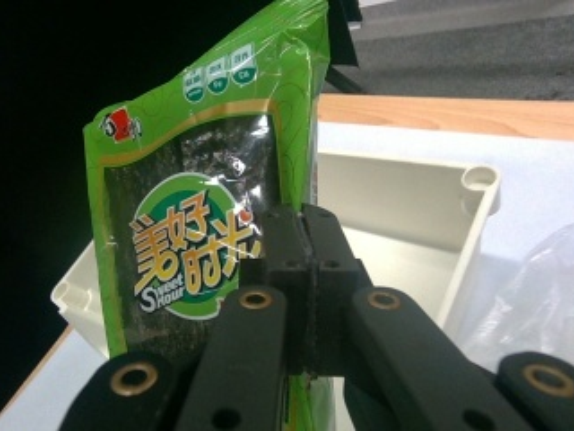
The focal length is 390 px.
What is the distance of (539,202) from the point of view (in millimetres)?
282

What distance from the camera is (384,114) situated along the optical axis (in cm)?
42.4

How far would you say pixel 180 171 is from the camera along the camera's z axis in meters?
0.14

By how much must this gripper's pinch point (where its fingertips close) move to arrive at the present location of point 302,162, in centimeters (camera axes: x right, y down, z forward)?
(0.3, -2.3, 0.7)

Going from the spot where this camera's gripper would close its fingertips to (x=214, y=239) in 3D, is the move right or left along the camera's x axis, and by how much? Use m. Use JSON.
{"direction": "left", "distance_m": 0.026}

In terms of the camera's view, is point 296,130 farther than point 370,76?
No

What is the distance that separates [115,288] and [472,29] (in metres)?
1.62

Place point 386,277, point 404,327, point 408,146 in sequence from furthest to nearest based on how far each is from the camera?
1. point 408,146
2. point 386,277
3. point 404,327

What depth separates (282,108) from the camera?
12.3 centimetres

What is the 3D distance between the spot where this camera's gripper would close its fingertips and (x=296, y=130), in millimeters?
34

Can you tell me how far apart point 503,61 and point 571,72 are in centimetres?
19.3

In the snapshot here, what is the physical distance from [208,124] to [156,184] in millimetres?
33

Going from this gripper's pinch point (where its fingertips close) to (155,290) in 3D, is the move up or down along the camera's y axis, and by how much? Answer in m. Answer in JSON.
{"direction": "down", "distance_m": 0.021}

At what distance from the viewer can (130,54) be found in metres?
1.05

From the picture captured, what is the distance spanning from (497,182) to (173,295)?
0.17 m

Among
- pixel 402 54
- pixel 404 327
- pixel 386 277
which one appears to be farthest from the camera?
pixel 402 54

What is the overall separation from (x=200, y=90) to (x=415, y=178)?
159 mm

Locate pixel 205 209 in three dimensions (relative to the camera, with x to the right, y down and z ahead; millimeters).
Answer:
(-28, -2, 134)

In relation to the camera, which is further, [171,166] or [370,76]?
[370,76]

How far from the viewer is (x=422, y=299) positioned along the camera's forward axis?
272 mm

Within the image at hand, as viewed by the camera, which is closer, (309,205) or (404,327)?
(404,327)

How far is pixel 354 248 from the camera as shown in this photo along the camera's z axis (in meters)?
0.32

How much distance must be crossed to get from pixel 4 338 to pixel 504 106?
3.859 ft

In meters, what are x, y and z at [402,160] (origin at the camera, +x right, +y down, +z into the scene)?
(0.071, -0.034, 0.244)

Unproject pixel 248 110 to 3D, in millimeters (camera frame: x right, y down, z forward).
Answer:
(-13, -35, 128)

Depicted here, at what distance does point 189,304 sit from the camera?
0.13m

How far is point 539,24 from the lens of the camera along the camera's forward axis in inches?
51.46
